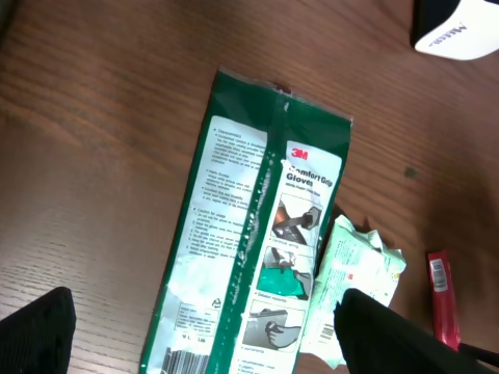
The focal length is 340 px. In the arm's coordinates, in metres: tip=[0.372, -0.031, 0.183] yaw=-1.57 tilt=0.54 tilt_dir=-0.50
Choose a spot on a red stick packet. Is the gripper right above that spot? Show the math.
Red stick packet: at (446, 326)
Going straight down, the gripper lands at: (137, 231)
Gap right in the picture: about 0.319 m
Gap up in the picture: about -0.107 m
Picture right, in the arm's axes = (cos(yaw), sin(yaw)) = (cos(-1.57), sin(-1.57)) = (0.001, -1.000)
Picture up, in the arm's axes = (-sin(yaw), cos(yaw)) = (1.000, 0.001)
Move = gap right * picture right + gap up * picture up = 0.319 * (0.001, -1.000) + (-0.107) * (1.000, 0.001) = (-0.107, -0.319) m
New position = tip + move = (0.372, -0.031) + (-0.107, -0.319) = (0.265, -0.350) m
Length of the move = sqrt((-0.107)^2 + (-0.319)^2) = 0.336 m
Lined up (within 0.02 m)? 0.336 >= 0.02, so no
